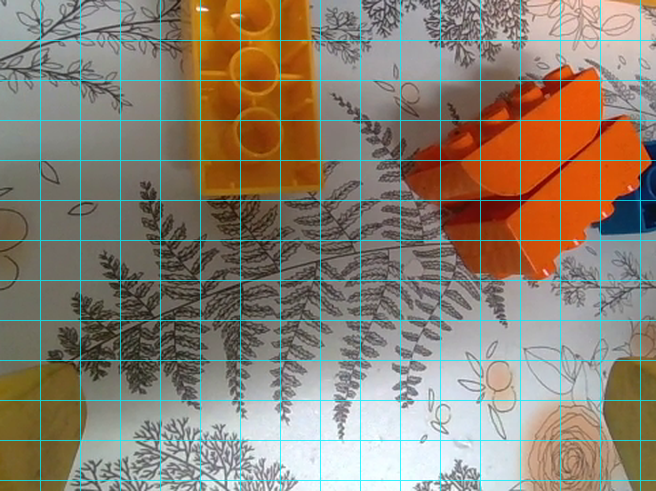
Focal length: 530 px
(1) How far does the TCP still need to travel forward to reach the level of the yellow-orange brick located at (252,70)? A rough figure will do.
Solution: 7 centimeters
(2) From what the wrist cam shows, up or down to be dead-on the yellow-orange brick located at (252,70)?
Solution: Up
